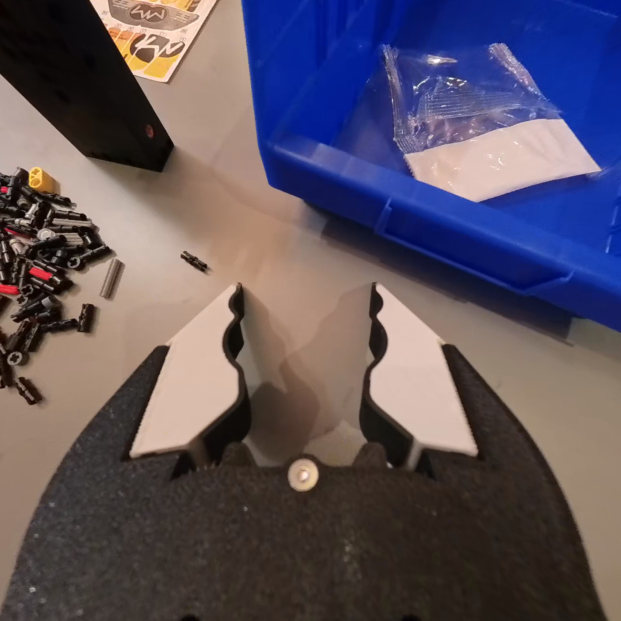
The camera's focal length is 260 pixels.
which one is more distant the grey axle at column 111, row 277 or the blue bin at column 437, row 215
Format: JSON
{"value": "grey axle"}
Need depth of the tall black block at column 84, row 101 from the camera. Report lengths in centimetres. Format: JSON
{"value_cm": 13.2}
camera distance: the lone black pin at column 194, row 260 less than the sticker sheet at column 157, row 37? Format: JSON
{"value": true}
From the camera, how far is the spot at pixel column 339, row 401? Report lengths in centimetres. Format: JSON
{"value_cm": 13.7}
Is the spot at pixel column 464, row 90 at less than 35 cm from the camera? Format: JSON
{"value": true}
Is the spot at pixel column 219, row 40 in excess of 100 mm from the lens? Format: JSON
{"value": true}
